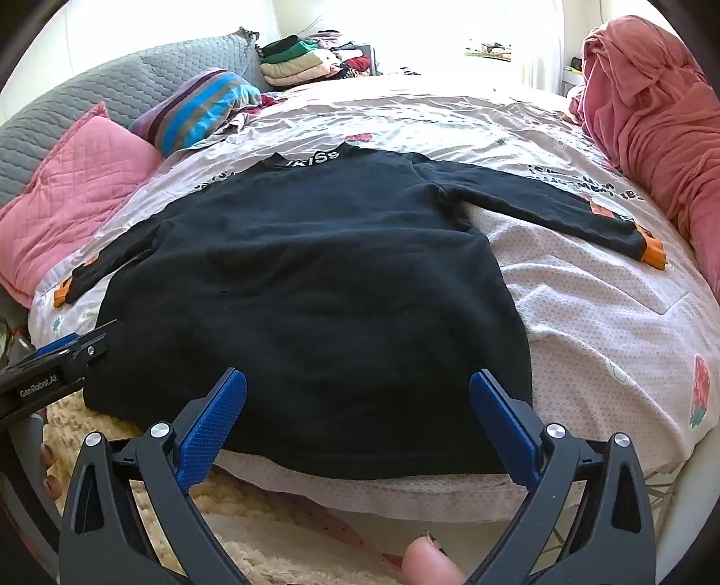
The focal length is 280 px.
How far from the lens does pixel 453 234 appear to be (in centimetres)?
22.8

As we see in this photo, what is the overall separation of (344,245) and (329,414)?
0.444 feet

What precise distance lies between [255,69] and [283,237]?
196.7 centimetres

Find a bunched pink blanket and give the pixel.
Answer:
(652, 112)

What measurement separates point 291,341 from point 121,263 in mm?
353

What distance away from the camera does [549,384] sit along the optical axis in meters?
0.143

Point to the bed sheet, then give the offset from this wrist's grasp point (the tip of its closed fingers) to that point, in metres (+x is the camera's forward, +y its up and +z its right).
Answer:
[585,315], offset (0.036, 0.021, 0.180)

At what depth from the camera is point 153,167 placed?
65.2 centimetres

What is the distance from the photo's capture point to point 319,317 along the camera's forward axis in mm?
198

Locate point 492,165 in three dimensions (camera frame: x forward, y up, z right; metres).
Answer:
(0.365, 0.205, 0.213)

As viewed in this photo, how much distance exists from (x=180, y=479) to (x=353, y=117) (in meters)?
0.758

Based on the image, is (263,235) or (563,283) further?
(263,235)

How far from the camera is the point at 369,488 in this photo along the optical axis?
14.5 cm

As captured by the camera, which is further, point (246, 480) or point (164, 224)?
point (164, 224)

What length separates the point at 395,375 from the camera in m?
0.163

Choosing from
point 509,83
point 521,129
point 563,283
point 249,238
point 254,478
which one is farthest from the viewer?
point 509,83

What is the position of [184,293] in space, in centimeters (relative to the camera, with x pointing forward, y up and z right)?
(22.9, 0.2, -16.6)

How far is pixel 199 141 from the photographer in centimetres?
69.0

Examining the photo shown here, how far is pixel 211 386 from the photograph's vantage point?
0.175 metres
